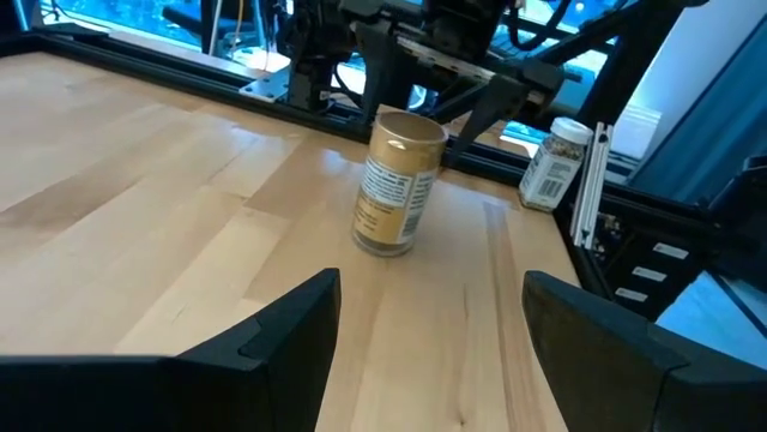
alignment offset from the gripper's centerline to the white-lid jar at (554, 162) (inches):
7.1 right, then 1.4 down
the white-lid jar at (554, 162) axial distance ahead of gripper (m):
0.347
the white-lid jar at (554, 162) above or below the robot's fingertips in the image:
above
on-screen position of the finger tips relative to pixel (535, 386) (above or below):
above
